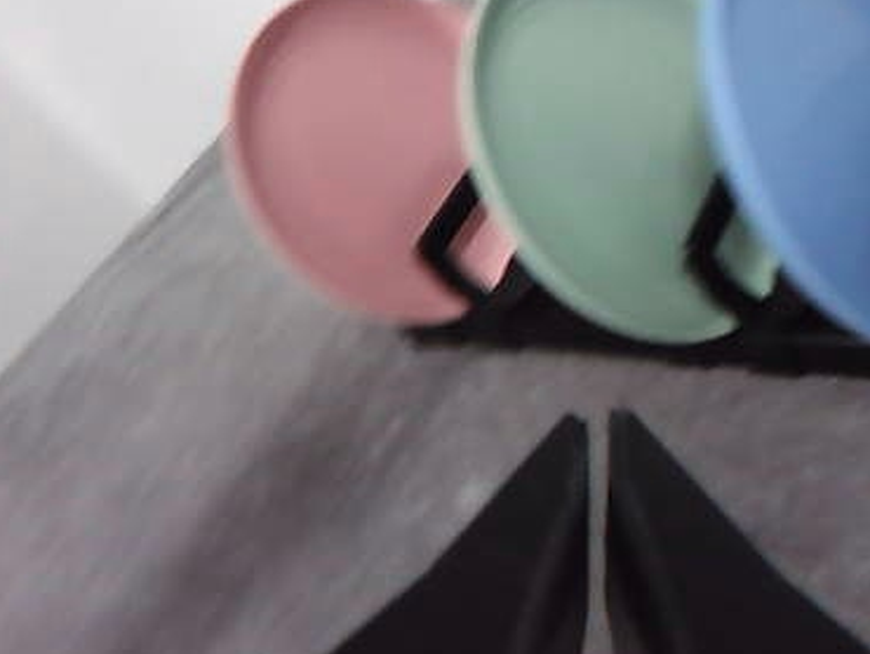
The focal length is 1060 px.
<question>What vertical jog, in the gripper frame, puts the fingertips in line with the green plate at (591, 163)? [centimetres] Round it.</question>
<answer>down by 9cm</answer>
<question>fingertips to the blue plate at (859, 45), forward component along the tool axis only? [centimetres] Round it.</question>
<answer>32cm</answer>
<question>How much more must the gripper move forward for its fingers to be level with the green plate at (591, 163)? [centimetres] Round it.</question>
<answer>35cm</answer>
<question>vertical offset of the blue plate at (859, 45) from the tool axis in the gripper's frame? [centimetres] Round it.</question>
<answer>down by 3cm</answer>
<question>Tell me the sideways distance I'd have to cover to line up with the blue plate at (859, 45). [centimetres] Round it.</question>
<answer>right by 11cm</answer>
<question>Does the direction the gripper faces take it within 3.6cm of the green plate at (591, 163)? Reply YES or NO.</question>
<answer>NO</answer>
